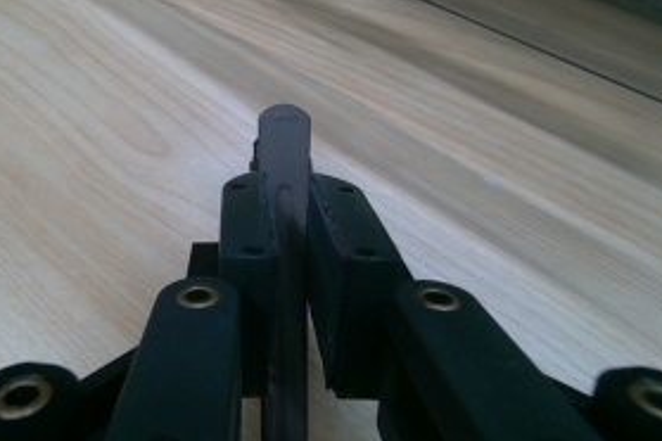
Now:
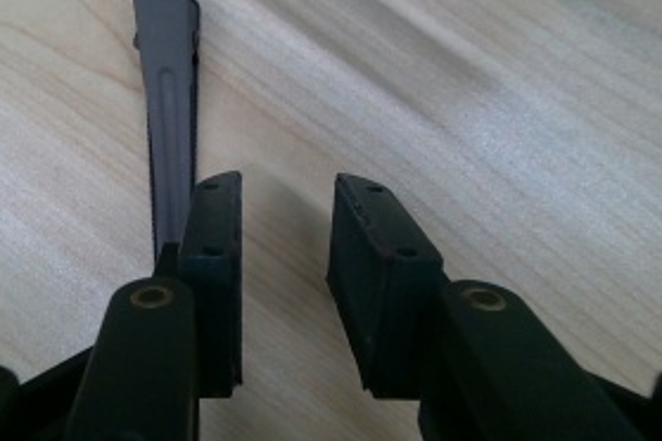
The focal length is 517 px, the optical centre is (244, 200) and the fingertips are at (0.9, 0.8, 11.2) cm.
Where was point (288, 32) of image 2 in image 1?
[428, 212]
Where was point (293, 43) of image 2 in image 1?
[434, 222]
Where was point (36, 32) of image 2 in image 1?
[196, 199]
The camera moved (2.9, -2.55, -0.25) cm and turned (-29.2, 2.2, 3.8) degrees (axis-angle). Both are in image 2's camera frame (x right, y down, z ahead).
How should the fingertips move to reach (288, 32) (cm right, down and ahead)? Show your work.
Match in image 1: (428, 212)
Lens distortion: small
With the camera's turn undone = (428, 212) rotated by (29.2, -2.2, -3.8) degrees = (420, -85)
Shift in x = 420 - 288 = 132 px
Pixels from centre = 420 - 244 = 176 px
Depth = (focal length * move right - pixels from centre * move ahead) / shift = (517 * 2.9 - 176 * (-0.25)) / 132 = (1499.3 - (-44)) / 132 = 1543.3 / 132 = 11.7 cm
Right of the camera = (x - centre x) * depth / focal length = (288 - 244) * 11.7 / 517 = 1.0 cm
Down from the camera = (y - centre y) * depth / focal length = (32 - 200) * 11.7 / 517 = -3.8 cm
Offset = (right, down, depth) - fingertips = (1.0, -3.8, 11.7) - (0.9, 0.8, 11.2) = (0.1, -4.6, 0.5) cm
Between the fingers? no
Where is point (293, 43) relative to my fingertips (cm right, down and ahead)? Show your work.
Match in image 1: (434, 222)
Lens distortion: small
With the camera's turn undone = (434, 222) rotated by (29.2, -2.2, -3.8) degrees = (425, -73)
Shift in x = 425 - 293 = 132 px
Pixels from centre = 425 - 244 = 181 px
Depth = (focal length * move right - pixels from centre * move ahead) / shift = (517 * 2.9 - 181 * (-0.25)) / 132 = (1499.3 - (-45.25)) / 132 = 1544.55 / 132 = 11.7 cm
Right of the camera = (x - centre x) * depth / focal length = (293 - 244) * 11.7 / 517 = 1.1 cm
Down from the camera = (y - centre y) * depth / focal length = (43 - 200) * 11.7 / 517 = -3.6 cm
Offset = (right, down, depth) - fingertips = (1.1, -3.6, 11.7) - (0.9, 0.8, 11.2) = (0.2, -4.4, 0.5) cm
Between the fingers? no
